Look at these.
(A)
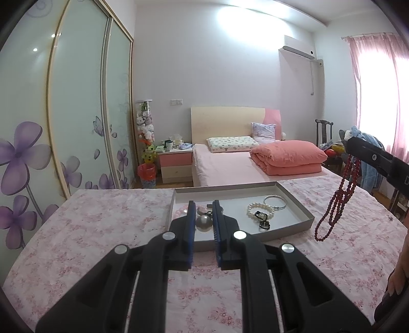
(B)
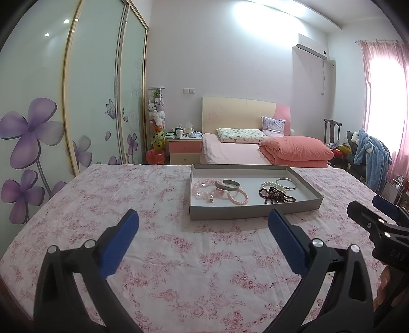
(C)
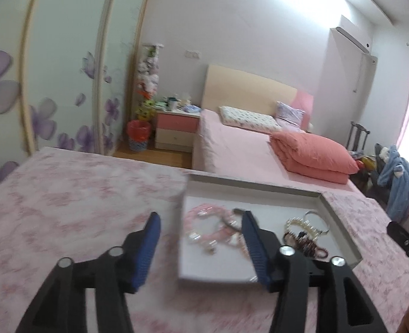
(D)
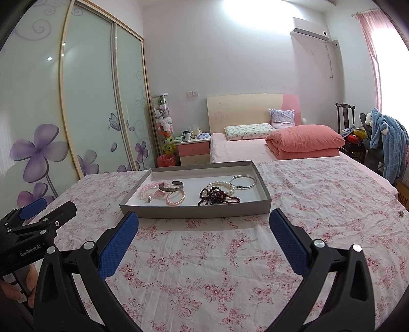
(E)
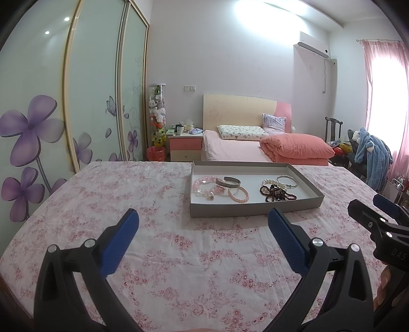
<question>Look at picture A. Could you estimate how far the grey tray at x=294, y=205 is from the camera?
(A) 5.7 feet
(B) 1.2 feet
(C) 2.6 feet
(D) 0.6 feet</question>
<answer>(B)</answer>
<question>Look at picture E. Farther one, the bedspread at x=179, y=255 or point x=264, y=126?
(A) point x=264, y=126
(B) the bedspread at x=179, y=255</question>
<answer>(A)</answer>
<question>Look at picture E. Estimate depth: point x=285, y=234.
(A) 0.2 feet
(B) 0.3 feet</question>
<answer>(B)</answer>
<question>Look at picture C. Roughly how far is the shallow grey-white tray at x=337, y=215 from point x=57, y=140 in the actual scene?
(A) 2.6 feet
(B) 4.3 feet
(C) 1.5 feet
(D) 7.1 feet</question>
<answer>(B)</answer>
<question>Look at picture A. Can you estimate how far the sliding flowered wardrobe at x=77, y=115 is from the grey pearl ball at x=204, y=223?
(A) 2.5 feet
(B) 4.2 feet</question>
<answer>(B)</answer>
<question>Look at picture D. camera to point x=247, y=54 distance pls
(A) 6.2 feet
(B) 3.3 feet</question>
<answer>(A)</answer>
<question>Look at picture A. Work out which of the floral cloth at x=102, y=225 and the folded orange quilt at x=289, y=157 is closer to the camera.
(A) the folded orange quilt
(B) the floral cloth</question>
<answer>(B)</answer>
